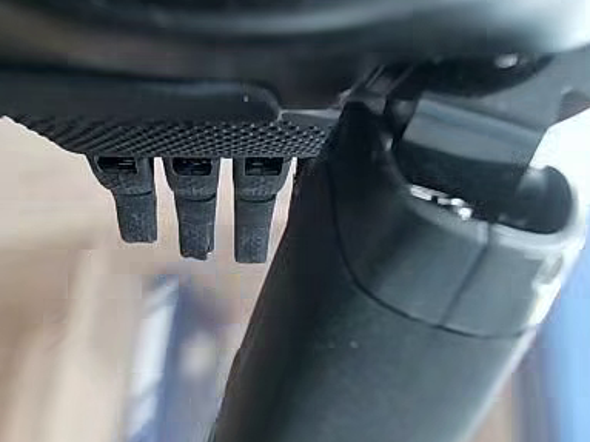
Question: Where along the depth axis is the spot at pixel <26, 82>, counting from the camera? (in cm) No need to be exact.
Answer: Approx. 5 cm.

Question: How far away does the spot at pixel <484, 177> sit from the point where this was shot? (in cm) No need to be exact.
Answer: Approx. 6 cm.

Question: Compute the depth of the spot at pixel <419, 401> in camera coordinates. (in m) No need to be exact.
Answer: Approx. 0.06 m.

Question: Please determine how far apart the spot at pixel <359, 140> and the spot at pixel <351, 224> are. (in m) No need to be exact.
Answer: Approx. 0.01 m.

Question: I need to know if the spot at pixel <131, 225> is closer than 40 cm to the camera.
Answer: Yes.

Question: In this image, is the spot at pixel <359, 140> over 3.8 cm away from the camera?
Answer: Yes.

